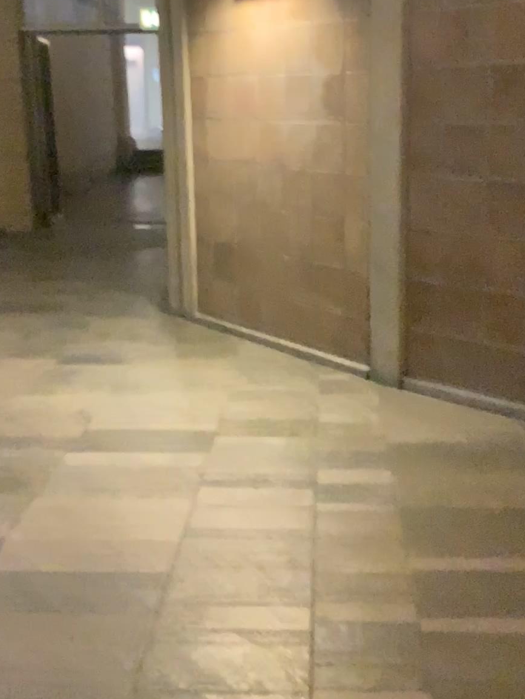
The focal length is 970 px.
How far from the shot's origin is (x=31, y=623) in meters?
2.84

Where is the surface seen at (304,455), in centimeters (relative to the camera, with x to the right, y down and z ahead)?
(17, 44, 403)

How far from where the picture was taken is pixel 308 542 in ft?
10.8

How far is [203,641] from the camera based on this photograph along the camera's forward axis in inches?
107

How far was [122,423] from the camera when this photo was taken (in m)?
4.43

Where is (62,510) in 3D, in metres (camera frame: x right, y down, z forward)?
(-0.72, 0.58, 3.57)

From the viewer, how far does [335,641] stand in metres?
2.72

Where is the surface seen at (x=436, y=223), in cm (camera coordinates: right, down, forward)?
(82, -59, 456)

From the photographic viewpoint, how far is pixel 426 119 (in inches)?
176

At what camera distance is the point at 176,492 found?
12.2ft

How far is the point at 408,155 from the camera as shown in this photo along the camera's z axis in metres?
4.59

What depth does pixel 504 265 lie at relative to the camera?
4.34 metres

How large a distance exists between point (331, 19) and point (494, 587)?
3.04 meters
